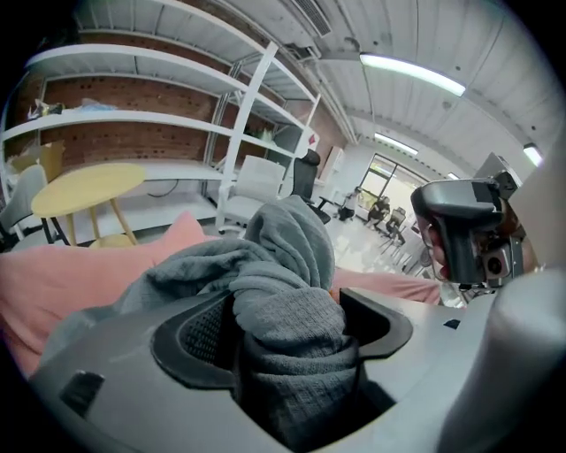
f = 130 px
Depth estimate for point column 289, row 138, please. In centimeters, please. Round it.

192 centimeters

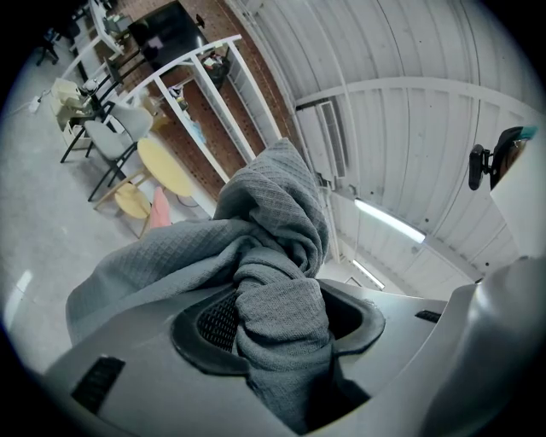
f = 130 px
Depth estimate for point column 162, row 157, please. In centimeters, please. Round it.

84 centimeters

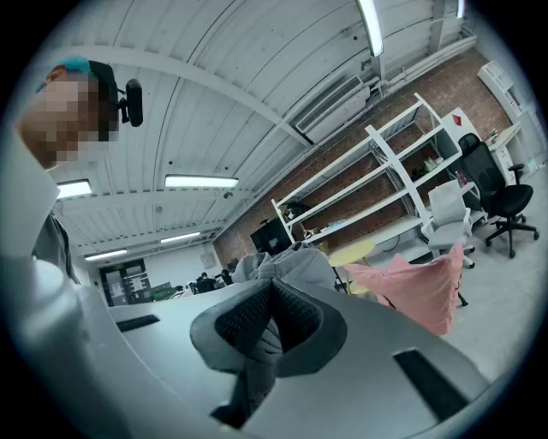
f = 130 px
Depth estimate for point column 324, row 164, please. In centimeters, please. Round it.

258 centimeters

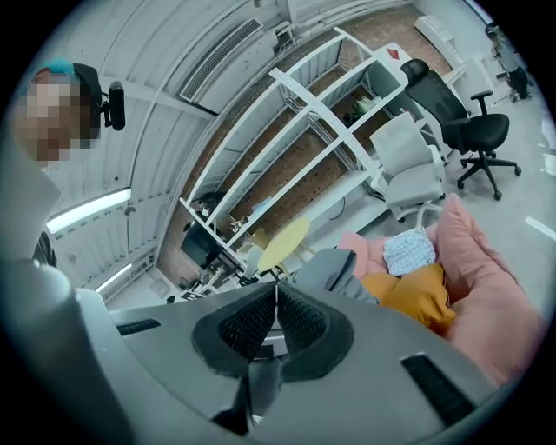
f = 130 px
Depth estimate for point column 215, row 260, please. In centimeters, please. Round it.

296 centimeters

